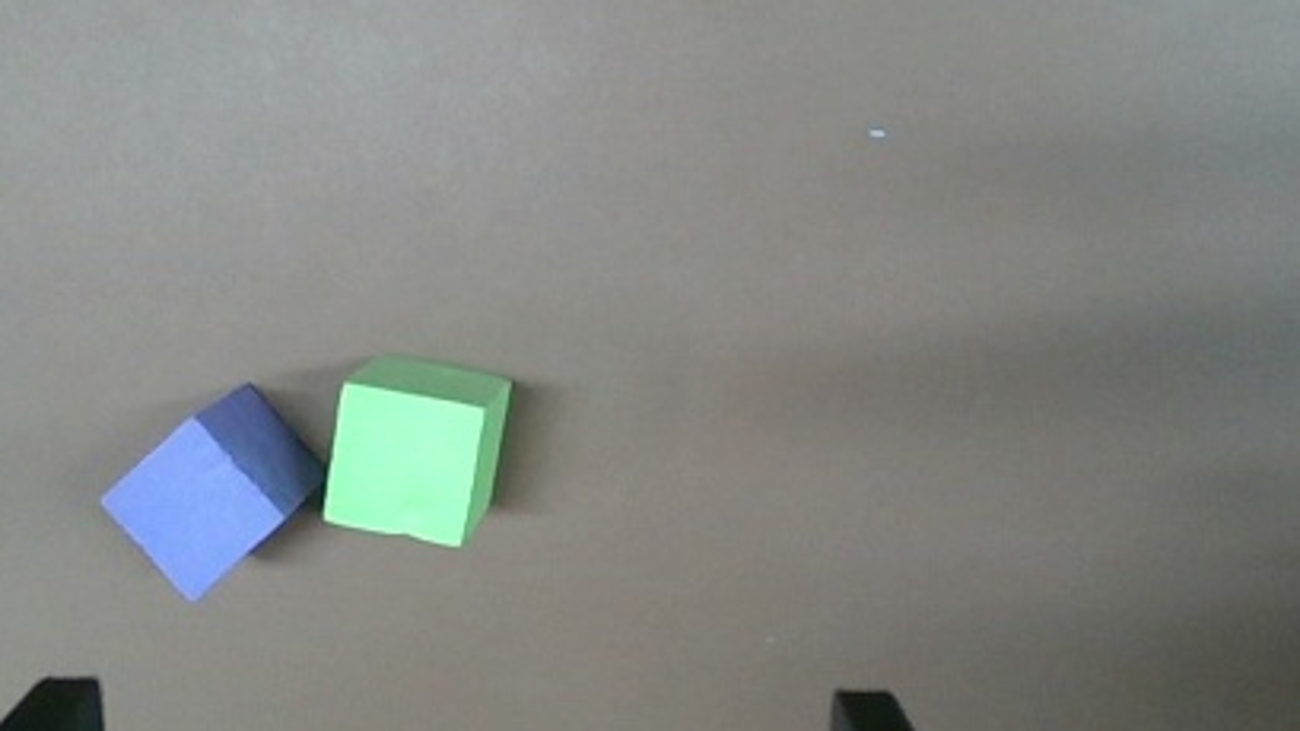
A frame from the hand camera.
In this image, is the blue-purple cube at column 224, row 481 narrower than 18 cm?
Yep
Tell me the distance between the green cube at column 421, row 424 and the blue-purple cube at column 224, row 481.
9.0 cm
